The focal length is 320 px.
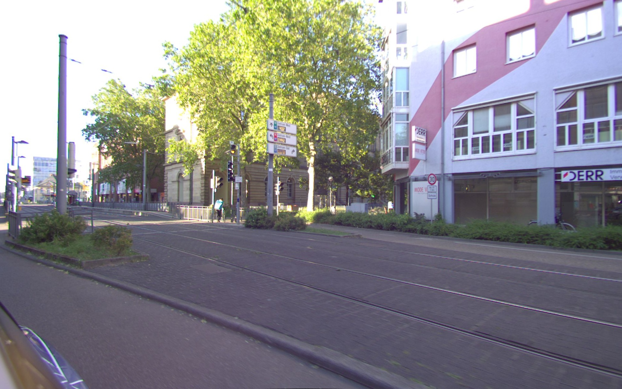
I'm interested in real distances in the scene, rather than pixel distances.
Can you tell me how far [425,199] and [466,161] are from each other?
285 cm

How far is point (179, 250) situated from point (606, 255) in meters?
14.0

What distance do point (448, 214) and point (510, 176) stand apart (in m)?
4.13

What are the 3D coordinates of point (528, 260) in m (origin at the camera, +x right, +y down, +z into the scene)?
(6.53, 1.92, 9.50)

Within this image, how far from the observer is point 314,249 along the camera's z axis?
10302 millimetres

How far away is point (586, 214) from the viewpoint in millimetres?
17771

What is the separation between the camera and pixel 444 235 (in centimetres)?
1544

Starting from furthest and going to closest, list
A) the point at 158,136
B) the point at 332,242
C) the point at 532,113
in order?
the point at 158,136
the point at 532,113
the point at 332,242

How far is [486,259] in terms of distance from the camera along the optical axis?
884cm

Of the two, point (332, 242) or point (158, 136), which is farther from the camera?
point (158, 136)

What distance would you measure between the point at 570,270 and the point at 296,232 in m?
9.47

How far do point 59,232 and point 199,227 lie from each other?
1084 cm

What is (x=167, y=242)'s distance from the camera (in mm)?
12082

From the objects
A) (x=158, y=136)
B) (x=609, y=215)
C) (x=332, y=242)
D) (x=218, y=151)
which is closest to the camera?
(x=332, y=242)

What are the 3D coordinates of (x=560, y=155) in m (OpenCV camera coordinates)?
(10.86, -1.57, 13.79)

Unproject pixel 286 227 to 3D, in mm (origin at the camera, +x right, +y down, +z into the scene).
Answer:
(-867, 1460, 14333)

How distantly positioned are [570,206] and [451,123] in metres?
8.61

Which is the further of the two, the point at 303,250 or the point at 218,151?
the point at 218,151

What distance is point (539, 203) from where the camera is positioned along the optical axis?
14273mm

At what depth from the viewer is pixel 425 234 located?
16.2 meters

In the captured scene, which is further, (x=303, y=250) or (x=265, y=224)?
(x=265, y=224)

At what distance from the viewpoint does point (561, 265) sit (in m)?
8.74

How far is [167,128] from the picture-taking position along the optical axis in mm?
45998
